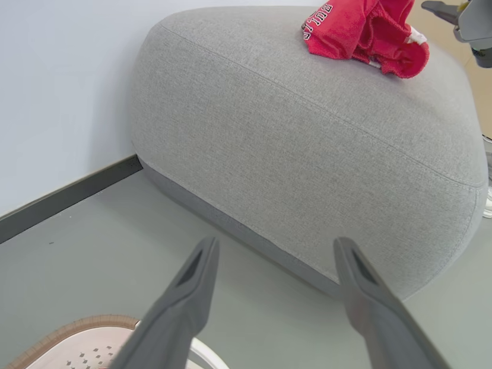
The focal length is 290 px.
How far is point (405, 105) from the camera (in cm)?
36.7
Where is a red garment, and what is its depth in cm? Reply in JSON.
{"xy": [355, 28], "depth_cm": 36.4}
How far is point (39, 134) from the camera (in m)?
0.415
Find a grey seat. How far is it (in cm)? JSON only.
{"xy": [315, 150], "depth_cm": 36.0}
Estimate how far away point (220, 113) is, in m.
0.388
